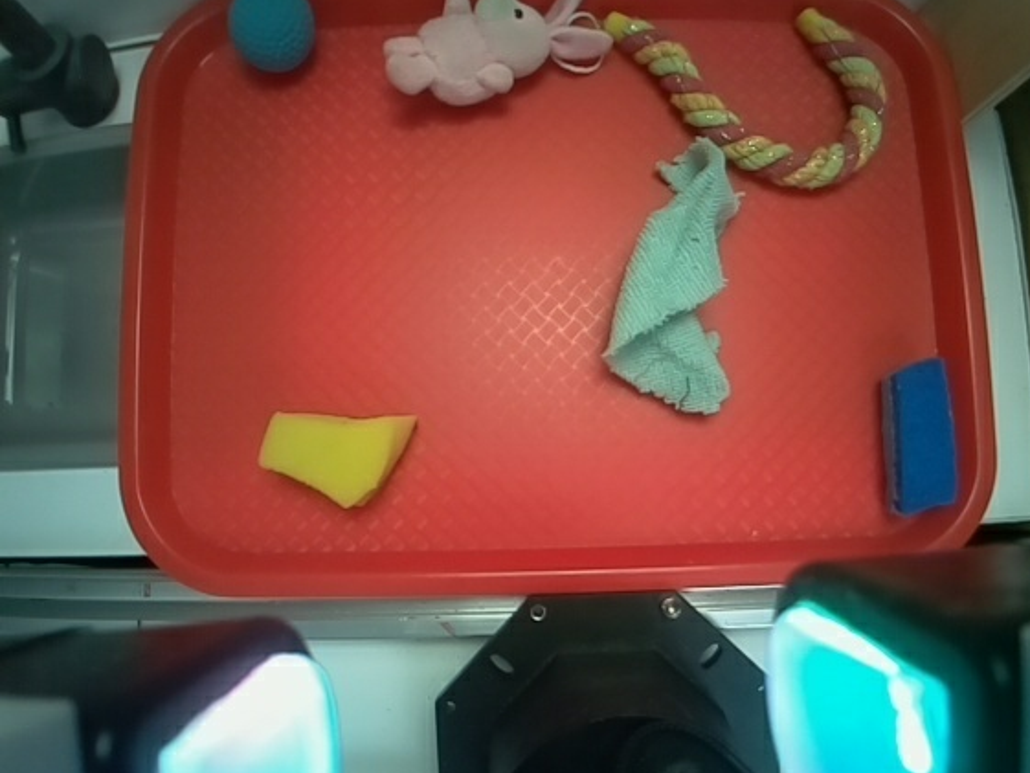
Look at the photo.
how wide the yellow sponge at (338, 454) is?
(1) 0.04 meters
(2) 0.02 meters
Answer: (1) 0.04 meters
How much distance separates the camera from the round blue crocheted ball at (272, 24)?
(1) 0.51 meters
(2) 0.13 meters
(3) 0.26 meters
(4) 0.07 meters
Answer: (3) 0.26 meters
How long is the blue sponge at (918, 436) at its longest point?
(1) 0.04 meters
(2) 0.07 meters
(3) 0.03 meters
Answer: (2) 0.07 meters
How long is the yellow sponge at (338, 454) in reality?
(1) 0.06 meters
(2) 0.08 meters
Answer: (1) 0.06 meters
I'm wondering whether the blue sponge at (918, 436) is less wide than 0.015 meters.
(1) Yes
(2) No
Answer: (2) No
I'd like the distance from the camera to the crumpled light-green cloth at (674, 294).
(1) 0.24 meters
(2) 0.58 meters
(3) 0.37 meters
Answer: (1) 0.24 meters
